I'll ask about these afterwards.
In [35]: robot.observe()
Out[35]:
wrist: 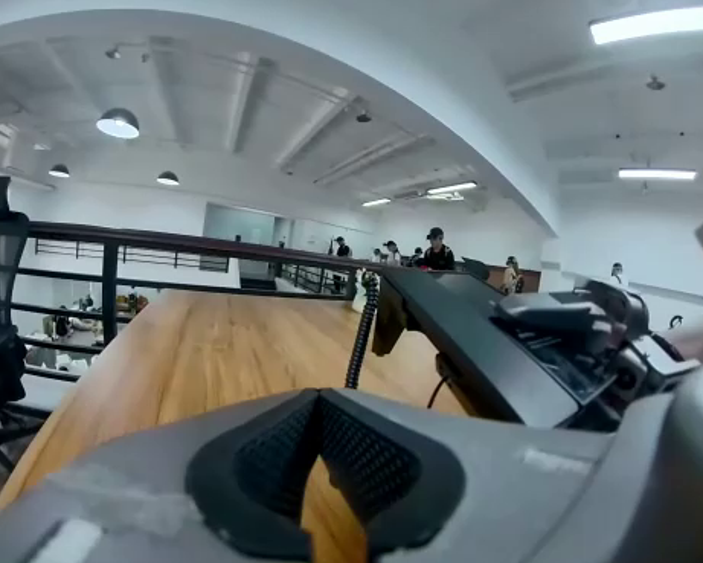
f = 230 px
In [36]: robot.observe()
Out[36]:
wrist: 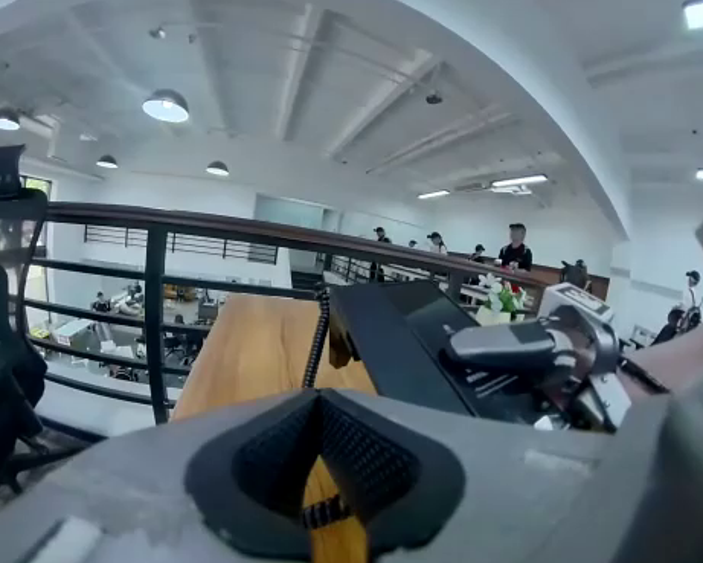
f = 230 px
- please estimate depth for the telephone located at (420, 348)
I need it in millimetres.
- Maybe 170mm.
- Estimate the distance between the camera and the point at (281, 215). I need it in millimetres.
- Roughly 5657mm.
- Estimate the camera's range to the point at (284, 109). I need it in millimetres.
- Roughly 3446mm.
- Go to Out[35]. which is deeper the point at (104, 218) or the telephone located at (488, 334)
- That would be the point at (104, 218).
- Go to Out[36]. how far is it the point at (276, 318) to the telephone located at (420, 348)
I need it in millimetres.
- Around 431mm, point to point.
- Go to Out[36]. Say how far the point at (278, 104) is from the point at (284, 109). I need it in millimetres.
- Best guess: 212mm.
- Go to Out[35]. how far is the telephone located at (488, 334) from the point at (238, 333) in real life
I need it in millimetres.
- About 561mm.
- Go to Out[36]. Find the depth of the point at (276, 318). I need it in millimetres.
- Depth: 532mm.
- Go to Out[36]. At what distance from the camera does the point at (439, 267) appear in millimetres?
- 1034mm, roughly.
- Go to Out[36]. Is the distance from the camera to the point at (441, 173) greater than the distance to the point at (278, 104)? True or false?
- true
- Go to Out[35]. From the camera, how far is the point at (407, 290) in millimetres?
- 201mm from the camera.
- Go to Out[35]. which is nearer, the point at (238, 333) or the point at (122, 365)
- The point at (122, 365) is closest.
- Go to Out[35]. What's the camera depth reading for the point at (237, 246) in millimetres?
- That's 967mm.
